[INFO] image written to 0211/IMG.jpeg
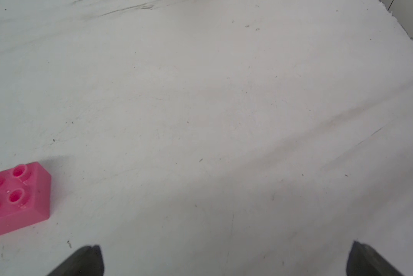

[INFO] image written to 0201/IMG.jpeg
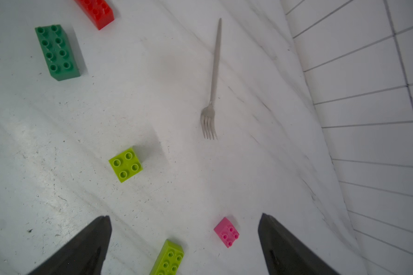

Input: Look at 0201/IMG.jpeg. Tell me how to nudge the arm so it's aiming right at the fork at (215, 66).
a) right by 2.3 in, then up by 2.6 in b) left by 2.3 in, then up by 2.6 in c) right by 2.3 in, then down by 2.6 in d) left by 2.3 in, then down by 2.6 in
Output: a
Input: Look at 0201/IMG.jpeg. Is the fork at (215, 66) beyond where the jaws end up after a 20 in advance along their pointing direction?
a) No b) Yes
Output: a
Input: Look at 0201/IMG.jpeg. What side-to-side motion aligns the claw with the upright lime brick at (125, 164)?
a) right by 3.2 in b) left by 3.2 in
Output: b
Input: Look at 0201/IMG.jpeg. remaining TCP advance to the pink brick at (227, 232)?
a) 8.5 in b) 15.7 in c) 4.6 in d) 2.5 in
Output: c
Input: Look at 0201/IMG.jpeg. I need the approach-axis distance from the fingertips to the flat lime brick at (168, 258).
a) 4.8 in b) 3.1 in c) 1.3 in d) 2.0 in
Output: b
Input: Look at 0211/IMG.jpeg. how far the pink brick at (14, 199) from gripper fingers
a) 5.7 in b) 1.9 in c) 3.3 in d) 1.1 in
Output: a
